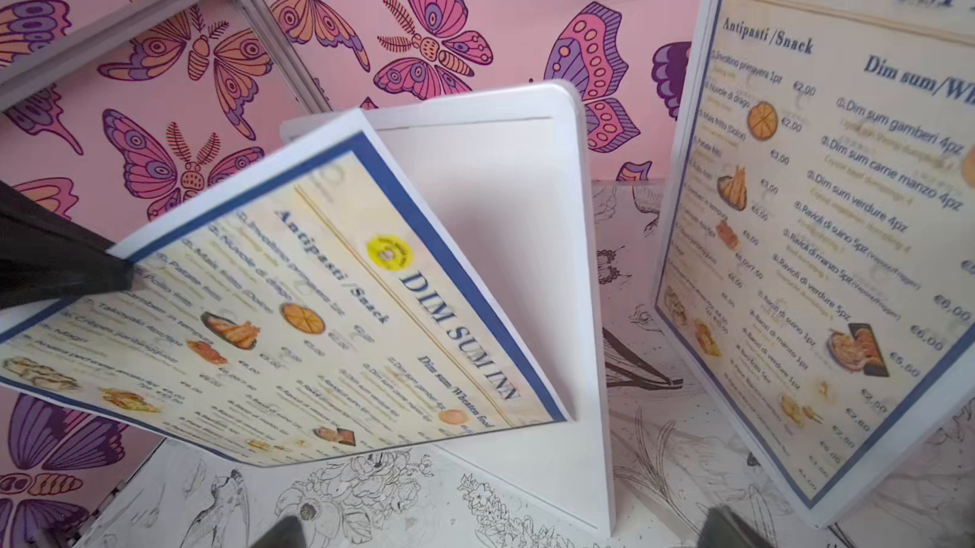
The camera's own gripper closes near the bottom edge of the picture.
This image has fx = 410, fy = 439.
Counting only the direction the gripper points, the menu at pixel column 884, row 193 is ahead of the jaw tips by 130 millimeters.
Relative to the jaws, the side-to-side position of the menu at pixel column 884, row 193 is 174 millimeters to the right.
